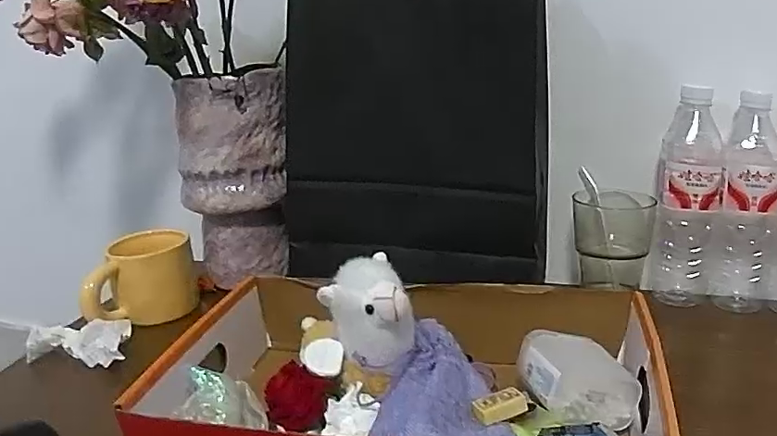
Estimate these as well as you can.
(1) Thinking about their actual sizes, which is smaller, the mug or the alpaca?
[1] the alpaca
[2] the mug
Solution: 1
(2) Hey, how would you shift the alpaca at pixel x=372, y=320 so it ends up where the mug at pixel x=145, y=278 is? Use the camera's left/right, up/down and forward/back.
[1] 26.2 centimeters right, 3.8 centimeters up, 19.2 centimeters forward
[2] 26.2 centimeters left, 3.8 centimeters up, 19.2 centimeters forward
[3] 26.2 centimeters left, 3.8 centimeters down, 19.2 centimeters forward
[4] 26.2 centimeters right, 3.8 centimeters down, 19.2 centimeters forward
Solution: 2
(3) When the tissue is moved to the alpaca, does it go right or left in the photo?
[1] left
[2] right
Solution: 2
